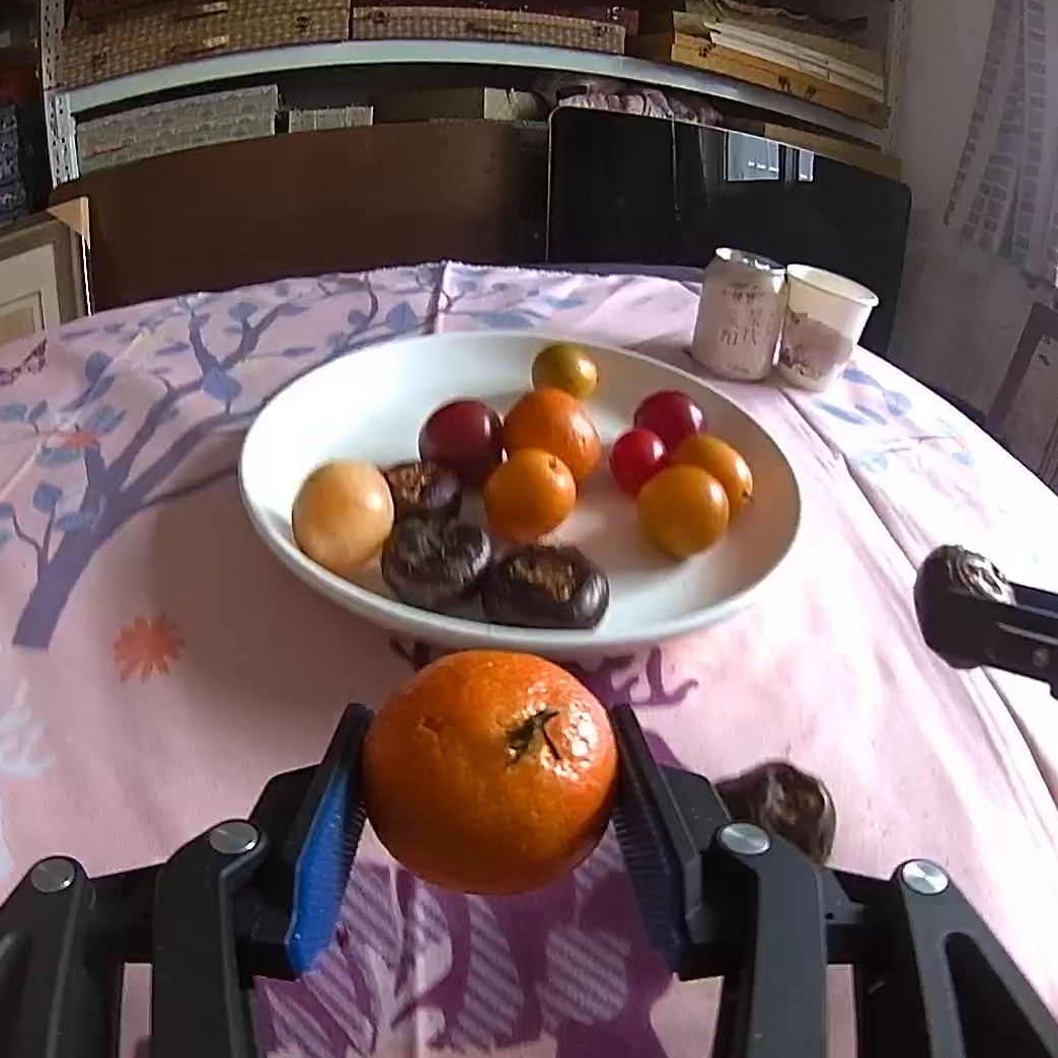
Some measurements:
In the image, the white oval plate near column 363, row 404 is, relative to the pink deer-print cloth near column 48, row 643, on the right.
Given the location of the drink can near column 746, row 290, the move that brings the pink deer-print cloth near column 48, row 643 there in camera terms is 36.4 centimetres to the right, 22.5 centimetres up and 16.6 centimetres forward.
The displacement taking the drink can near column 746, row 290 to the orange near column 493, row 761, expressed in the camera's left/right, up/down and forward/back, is 18.0 centimetres to the left, 22.3 centimetres down and 28.5 centimetres back.
